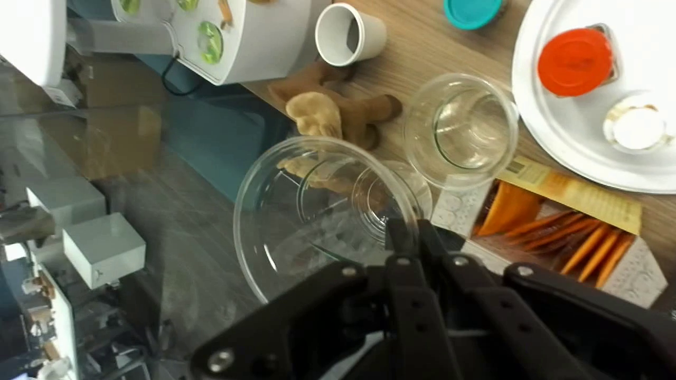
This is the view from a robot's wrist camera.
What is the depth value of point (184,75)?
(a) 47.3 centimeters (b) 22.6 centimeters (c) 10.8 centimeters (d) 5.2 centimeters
a

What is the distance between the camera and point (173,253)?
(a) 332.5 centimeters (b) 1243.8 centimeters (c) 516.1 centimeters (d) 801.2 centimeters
a

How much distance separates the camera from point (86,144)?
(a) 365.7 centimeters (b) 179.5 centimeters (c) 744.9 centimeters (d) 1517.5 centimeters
b

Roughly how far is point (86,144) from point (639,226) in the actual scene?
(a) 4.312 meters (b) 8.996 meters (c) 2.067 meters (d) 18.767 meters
c

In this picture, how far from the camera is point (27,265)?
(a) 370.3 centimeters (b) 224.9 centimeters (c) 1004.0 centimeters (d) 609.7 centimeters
a

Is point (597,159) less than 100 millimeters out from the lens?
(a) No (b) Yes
a

